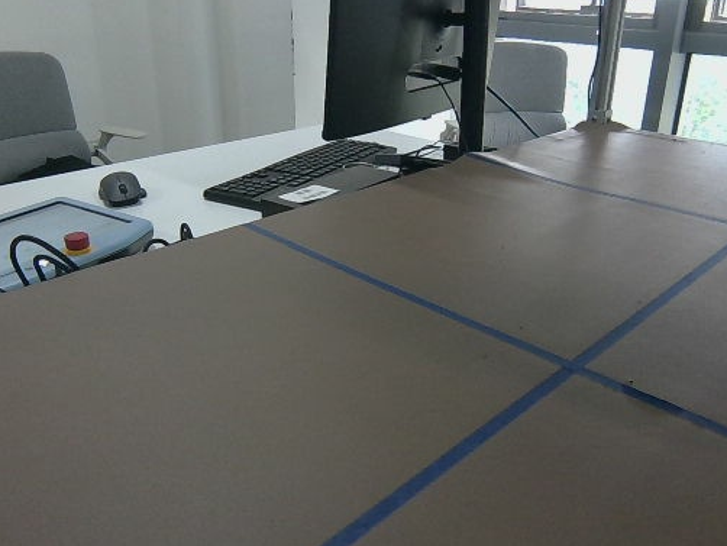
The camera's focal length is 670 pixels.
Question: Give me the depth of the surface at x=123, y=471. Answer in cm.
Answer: That's 37.6 cm.

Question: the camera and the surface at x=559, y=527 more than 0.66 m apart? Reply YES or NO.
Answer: NO

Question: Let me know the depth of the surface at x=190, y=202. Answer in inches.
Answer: Maybe 42.2 in.

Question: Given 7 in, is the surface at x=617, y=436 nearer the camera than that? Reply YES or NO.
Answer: NO

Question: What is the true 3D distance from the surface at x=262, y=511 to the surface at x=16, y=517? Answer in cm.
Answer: Close to 12.5 cm.

